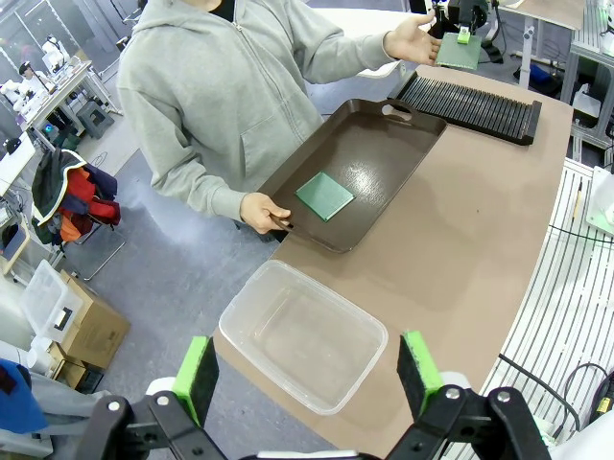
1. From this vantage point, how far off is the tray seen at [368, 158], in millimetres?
Its depth is about 776 mm.
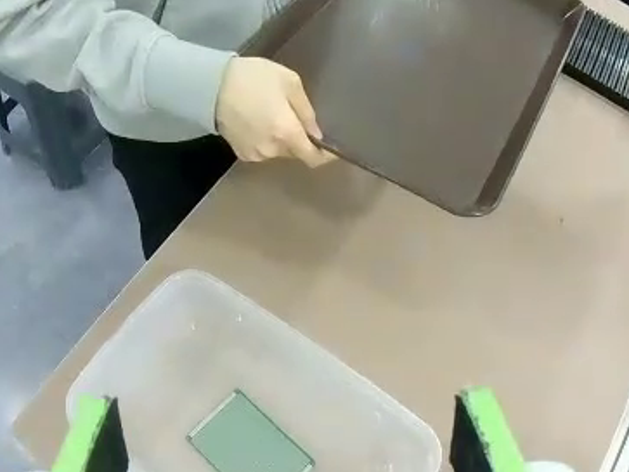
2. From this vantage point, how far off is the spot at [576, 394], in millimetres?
Its depth is about 712 mm.
